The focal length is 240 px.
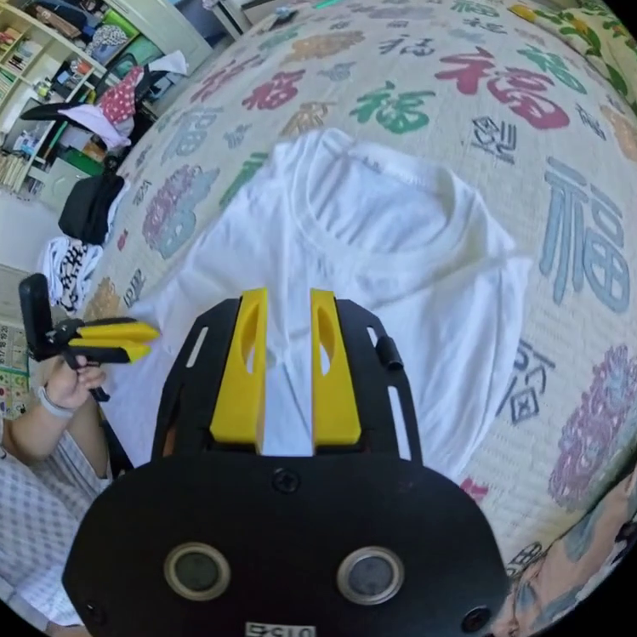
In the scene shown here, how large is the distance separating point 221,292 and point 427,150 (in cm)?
27.9

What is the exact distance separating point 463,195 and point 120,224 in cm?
65.3

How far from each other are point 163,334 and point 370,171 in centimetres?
31.7

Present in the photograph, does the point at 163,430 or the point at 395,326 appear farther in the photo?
the point at 395,326

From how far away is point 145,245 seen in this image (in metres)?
0.34

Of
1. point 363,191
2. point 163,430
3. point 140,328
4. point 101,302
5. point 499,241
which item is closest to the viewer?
point 163,430

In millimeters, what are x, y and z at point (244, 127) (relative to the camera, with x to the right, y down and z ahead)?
(-117, -321, 308)

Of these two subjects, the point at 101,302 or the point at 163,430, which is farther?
the point at 101,302

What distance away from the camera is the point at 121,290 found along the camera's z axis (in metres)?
0.36

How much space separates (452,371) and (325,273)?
142mm

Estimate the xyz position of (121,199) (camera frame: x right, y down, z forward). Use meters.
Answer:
(-0.505, -0.302, 0.427)

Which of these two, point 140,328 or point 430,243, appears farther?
point 140,328

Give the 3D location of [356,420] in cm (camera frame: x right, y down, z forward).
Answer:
(1.2, 3.0, 6.7)

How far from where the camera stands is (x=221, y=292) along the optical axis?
0.25 meters

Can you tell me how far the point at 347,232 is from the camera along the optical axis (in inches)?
8.63

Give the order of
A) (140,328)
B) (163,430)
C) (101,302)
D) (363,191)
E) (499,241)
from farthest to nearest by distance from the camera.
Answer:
(101,302)
(140,328)
(363,191)
(499,241)
(163,430)

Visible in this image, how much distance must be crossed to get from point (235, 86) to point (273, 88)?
152 mm

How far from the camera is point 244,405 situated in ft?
0.22

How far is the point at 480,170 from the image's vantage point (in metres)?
0.18

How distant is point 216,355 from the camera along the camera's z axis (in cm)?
7.9

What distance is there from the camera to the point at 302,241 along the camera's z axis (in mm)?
230

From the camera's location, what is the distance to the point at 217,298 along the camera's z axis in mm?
250

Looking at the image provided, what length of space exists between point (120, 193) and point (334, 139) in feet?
1.86
